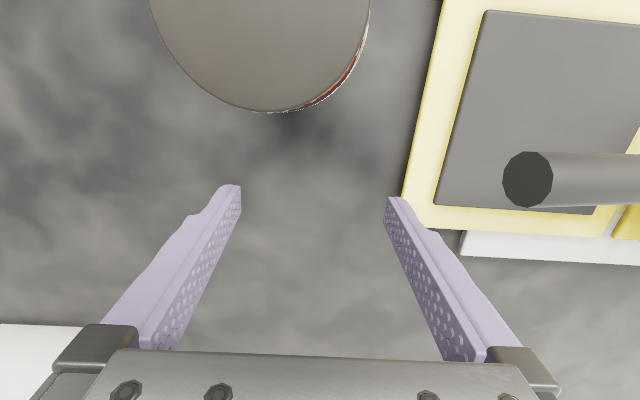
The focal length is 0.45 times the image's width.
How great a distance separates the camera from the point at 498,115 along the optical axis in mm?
170

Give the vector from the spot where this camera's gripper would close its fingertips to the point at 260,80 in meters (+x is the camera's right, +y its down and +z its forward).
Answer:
(-0.013, -0.036, -0.084)

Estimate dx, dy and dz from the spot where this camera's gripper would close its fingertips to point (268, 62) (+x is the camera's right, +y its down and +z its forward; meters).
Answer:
(-0.011, -0.040, -0.086)

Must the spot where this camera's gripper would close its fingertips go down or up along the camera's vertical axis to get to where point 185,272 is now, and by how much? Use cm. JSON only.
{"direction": "down", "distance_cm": 2.0}

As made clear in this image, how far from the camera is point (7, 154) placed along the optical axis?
0.632 ft

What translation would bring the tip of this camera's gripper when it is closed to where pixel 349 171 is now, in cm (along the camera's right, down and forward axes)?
(2.3, -2.2, 3.4)

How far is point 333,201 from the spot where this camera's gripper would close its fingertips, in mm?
45

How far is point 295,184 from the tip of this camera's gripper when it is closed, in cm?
4.2

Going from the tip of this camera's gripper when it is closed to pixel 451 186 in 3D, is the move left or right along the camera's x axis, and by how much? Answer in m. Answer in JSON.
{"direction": "right", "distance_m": 0.087}

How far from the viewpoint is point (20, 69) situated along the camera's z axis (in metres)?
0.172

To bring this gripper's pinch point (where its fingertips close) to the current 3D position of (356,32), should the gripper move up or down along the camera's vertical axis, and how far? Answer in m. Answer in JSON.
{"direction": "up", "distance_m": 0.047}

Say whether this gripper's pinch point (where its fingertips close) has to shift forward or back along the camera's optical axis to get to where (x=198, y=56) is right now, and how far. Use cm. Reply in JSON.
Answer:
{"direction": "back", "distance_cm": 8.7}

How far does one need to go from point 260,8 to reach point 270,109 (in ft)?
0.083

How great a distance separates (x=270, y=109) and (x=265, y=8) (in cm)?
2.5

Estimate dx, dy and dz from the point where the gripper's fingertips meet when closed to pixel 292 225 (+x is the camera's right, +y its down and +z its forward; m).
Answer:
(-0.017, 0.016, 0.051)

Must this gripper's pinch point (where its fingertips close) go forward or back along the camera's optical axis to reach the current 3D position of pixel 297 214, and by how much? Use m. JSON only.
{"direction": "forward", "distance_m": 0.047}

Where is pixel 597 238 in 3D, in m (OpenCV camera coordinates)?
(0.205, 0.028, 0.220)

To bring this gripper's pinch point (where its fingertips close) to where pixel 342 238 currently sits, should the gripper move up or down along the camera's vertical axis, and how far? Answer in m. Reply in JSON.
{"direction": "down", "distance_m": 0.027}

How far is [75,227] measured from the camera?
217 mm

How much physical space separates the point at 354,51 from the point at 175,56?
49 mm
